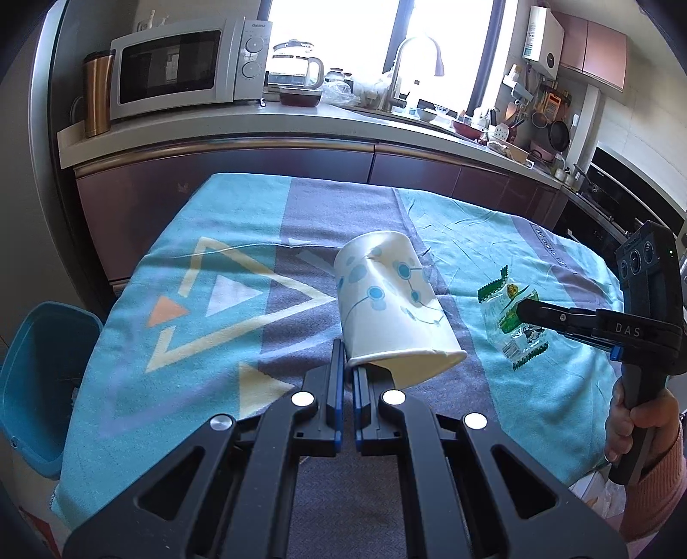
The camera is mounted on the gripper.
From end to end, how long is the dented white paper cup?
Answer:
Measured along its longest side, the dented white paper cup is about 8.4 centimeters.
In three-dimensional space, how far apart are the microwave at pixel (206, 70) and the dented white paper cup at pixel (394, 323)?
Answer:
The real-world distance between the microwave at pixel (206, 70) and the dented white paper cup at pixel (394, 323) is approximately 71.8 centimeters.
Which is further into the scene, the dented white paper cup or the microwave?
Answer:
Between the microwave and the dented white paper cup, the one that lies farther from the camera is the microwave.
